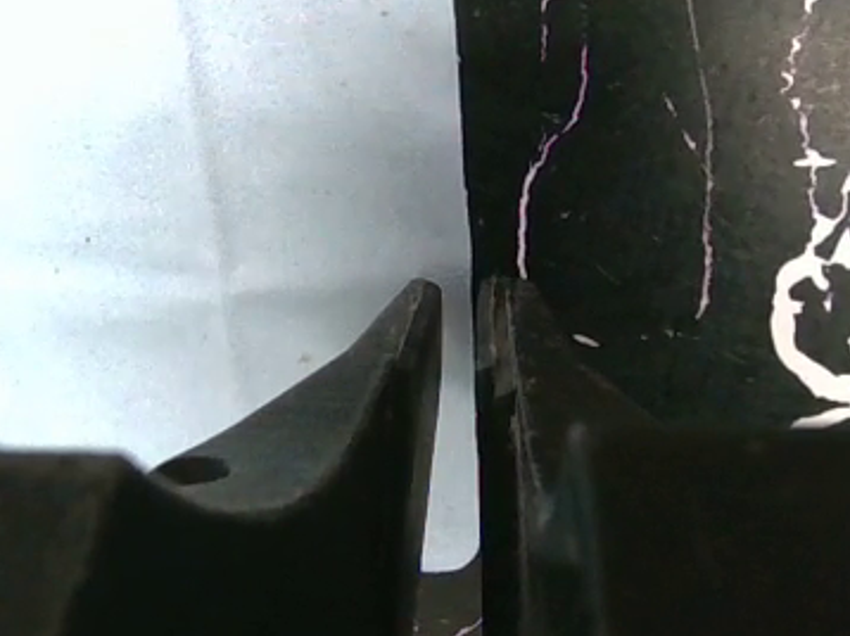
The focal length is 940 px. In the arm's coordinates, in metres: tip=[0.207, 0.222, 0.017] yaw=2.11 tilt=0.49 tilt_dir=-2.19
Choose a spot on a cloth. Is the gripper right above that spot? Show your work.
Cloth: at (105, 134)
Where the gripper would land: (465, 280)
Error right in the picture ≈ -0.059 m
Error up in the picture ≈ 0.022 m
Picture right, in the arm's axes = (cos(yaw), sin(yaw)) = (cos(2.11), sin(2.11)) = (-0.513, 0.858)
Picture up, in the arm's axes = (-sin(yaw), cos(yaw)) = (-0.858, -0.513)
Move = error right · picture right + error up · picture up = -0.059 · (-0.513, 0.858) + 0.022 · (-0.858, -0.513) = (0.011, -0.062) m
Goal = tip + move = (0.207, 0.222) + (0.011, -0.062) = (0.218, 0.160) m
Distance to move = √(0.011² + (-0.062)²) = 0.063 m
Lined up (within 0.02 m)? 0.063 ≥ 0.02, so no
